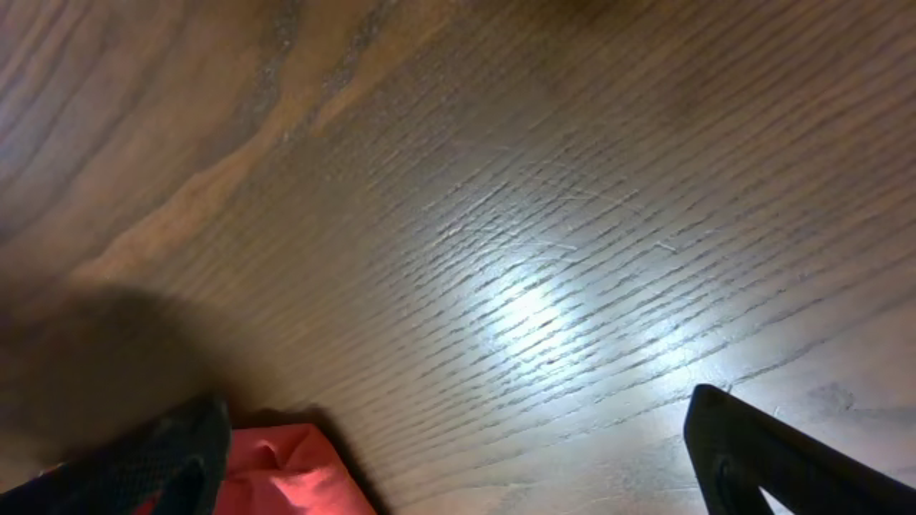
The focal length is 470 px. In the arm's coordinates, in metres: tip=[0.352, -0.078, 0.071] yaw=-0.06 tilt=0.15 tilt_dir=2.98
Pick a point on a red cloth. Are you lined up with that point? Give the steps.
Red cloth: at (288, 477)
Going straight down, the gripper lands at: (489, 262)
Error right in the picture ~ -0.090 m
Error up in the picture ~ -0.114 m
Picture right, in the arm's axes = (cos(yaw), sin(yaw)) = (cos(-0.06), sin(-0.06)) = (0.998, -0.060)
Picture up, in the arm's axes = (-sin(yaw), cos(yaw)) = (0.060, 0.998)
Move = error right * picture right + error up * picture up = -0.090 * (0.998, -0.060) + (-0.114) * (0.060, 0.998) = (-0.097, -0.108) m
New position = tip + move = (0.352, -0.078) + (-0.097, -0.108) = (0.255, -0.186) m
Distance to move = sqrt((-0.097)**2 + (-0.108)**2) = 0.145 m
Lined up (within 0.02 m)? 0.145 >= 0.02, so no
